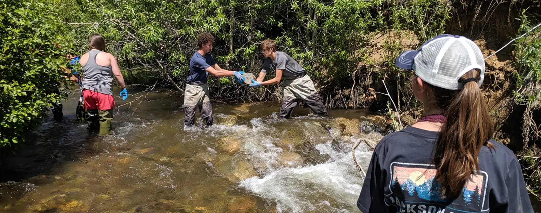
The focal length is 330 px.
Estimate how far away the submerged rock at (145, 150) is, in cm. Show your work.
Edge pixels: (138, 152), (153, 148)
True span ≈ 26.1 cm
Span in the image = √((153 - 138)² + (152 - 148)²) = 16 px
Depth = focal length × true span / span in the image = 330 × 26.1 / 16 = 538.3 cm
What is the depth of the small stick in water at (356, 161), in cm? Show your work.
Edge pixels: (365, 138), (360, 177)
True span ≈ 29.4 cm
Span in the image = √((365 - 360)² + (177 - 138)²) = 39 px
Depth = focal length × true span / span in the image = 330 × 29.4 / 39 = 248.8 cm
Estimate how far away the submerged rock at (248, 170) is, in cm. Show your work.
Edge pixels: (233, 174), (259, 174)
True span ≈ 36.2 cm
Span in the image = 259 - 233 = 26 px
Depth = focal length × true span / span in the image = 330 × 36.2 / 26 = 459.5 cm
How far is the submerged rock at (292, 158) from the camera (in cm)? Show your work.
Edge pixels: (277, 160), (303, 160)
True span ≈ 40.6 cm
Span in the image = 303 - 277 = 26 px
Depth = focal length × true span / span in the image = 330 × 40.6 / 26 = 515.3 cm
